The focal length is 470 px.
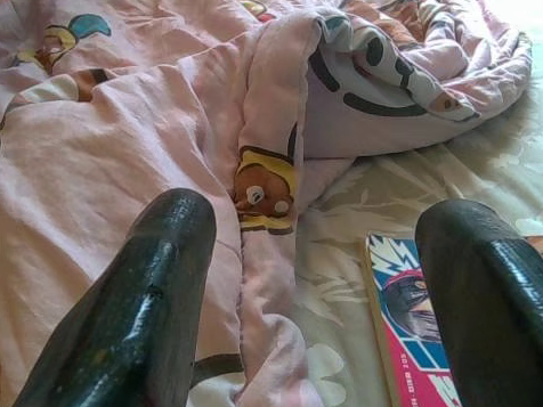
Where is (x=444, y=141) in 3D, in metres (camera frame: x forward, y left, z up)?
(0.432, -0.165, 0.059)

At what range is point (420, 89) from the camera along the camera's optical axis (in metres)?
0.362

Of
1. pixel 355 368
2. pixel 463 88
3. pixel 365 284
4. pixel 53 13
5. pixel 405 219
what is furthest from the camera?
pixel 53 13

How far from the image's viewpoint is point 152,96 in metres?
0.310

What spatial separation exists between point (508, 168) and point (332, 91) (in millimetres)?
182

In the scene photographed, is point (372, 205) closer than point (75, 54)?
Yes

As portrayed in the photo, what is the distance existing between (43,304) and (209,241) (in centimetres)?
15.4

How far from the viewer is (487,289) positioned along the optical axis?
0.230 ft

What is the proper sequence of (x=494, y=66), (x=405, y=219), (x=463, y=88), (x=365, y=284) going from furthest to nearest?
(x=494, y=66), (x=463, y=88), (x=405, y=219), (x=365, y=284)

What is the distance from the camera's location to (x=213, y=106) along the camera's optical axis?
31.7 centimetres

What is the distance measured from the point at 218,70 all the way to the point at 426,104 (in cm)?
17.3

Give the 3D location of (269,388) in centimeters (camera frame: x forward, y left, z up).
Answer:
(23.6, 0.1, -9.4)

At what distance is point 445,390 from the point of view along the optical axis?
246 millimetres

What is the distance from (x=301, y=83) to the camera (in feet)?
0.977

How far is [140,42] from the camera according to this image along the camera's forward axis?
0.526m

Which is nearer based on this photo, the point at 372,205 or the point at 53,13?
the point at 372,205

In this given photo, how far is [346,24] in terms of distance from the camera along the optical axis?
0.318m

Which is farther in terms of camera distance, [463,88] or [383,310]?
[463,88]

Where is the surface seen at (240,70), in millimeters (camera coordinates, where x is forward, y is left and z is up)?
(316, 22, 92)

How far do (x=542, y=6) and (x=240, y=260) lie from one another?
2.395 feet

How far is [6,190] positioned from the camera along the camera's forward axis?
25.3cm

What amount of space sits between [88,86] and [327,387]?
0.889ft

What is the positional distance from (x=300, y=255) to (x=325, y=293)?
3.6 cm
